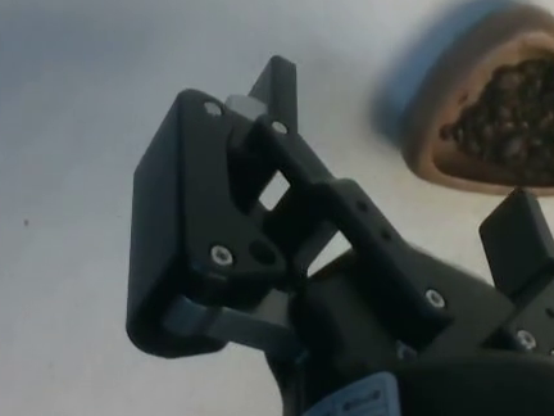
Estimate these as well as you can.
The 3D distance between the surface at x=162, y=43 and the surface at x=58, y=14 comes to 3.7 cm.
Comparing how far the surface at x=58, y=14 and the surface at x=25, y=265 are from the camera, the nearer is the surface at x=58, y=14.
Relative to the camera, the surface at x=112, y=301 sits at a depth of 37.5 cm.
